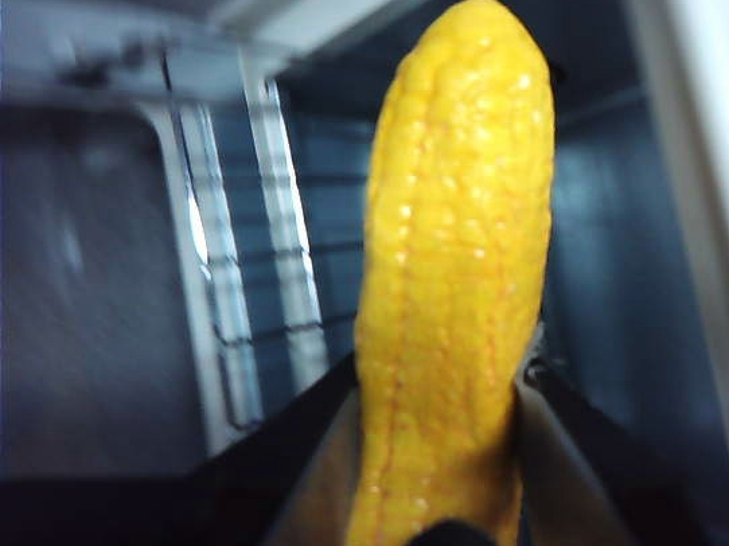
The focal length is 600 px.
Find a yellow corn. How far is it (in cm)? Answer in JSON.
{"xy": [462, 163], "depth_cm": 10.1}
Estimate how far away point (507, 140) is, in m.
0.102
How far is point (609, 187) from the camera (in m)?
0.414
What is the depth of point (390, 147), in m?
0.105
